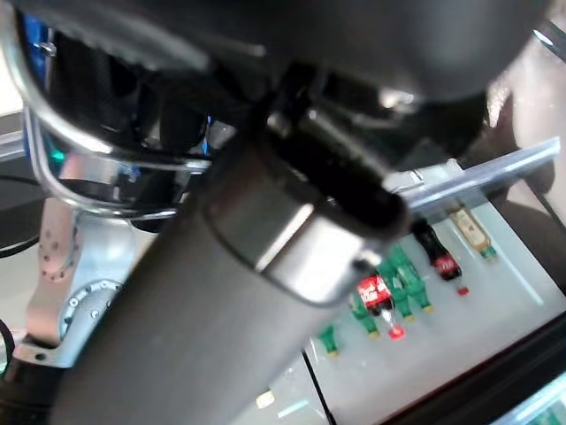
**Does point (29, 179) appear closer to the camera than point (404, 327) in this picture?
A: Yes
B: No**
A

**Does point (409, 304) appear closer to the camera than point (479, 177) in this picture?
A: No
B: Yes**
A

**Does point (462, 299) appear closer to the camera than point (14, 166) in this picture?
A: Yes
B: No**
B

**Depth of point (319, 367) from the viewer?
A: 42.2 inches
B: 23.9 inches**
B

